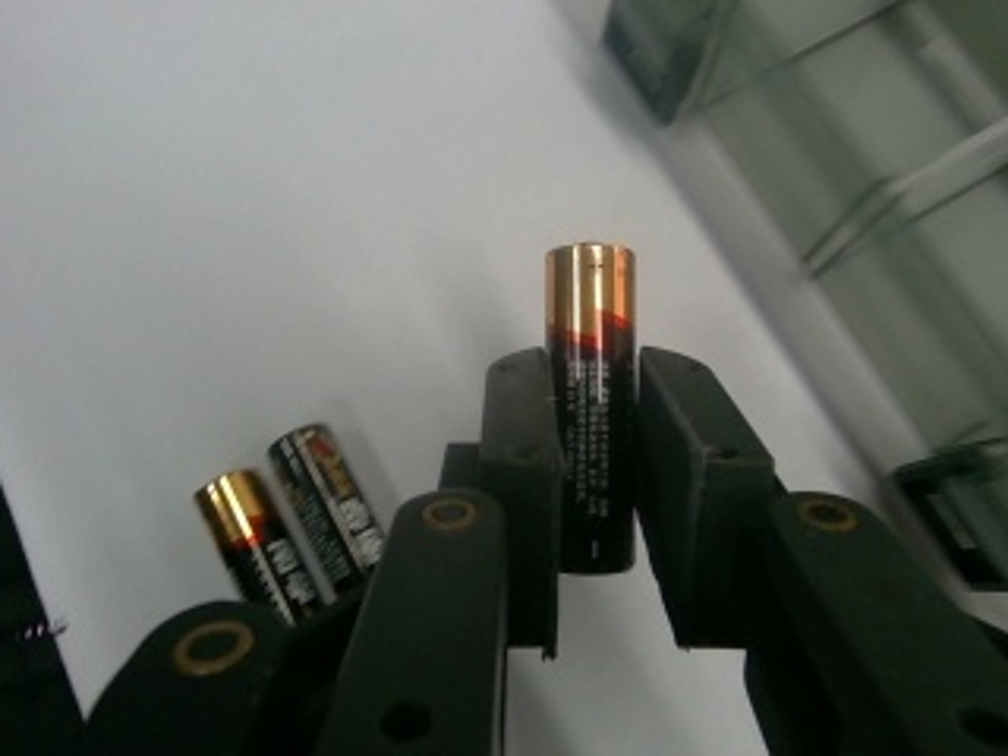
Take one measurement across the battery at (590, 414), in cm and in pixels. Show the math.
Real size ~ 4.4 cm
Endpoints: (590, 244), (590, 571)
Size in the image = 571 - 244 = 327 px
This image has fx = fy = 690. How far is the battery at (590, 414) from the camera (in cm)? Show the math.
Distance = focal length * real size / size in the image = 690 * 4.4 / 327 = 9.3 cm
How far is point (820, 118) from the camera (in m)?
0.121
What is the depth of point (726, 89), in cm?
14.1
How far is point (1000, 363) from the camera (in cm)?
10.9
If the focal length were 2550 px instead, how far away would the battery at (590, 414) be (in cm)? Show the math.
Distance = focal length * real size / size in the image = 2550 * 4.4 / 327 = 34.3 cm
